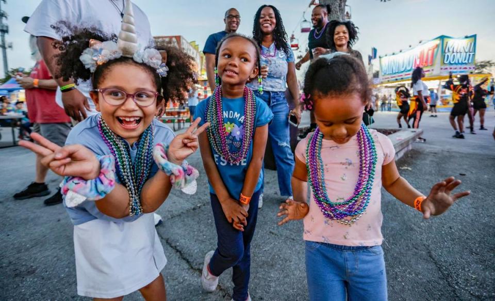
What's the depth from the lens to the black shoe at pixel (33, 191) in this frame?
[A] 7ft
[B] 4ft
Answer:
[A] 7ft
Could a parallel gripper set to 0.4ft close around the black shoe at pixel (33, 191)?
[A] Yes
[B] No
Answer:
[A] Yes
